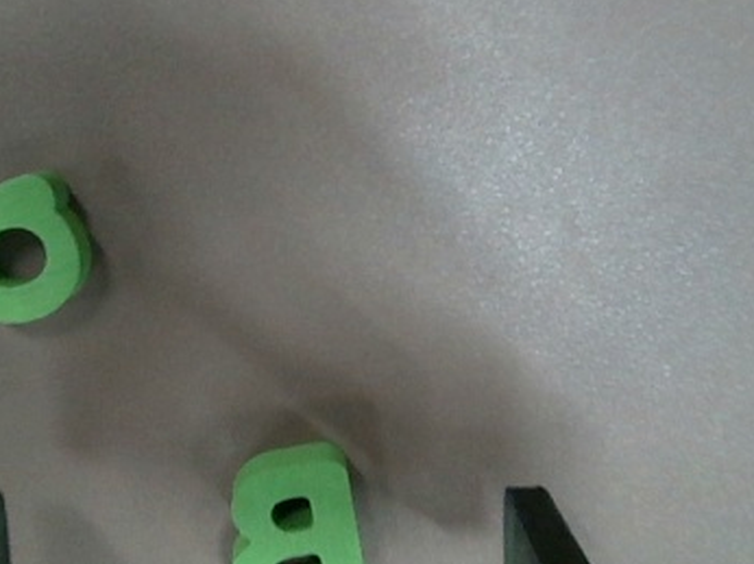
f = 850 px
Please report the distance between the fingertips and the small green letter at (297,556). 14 mm
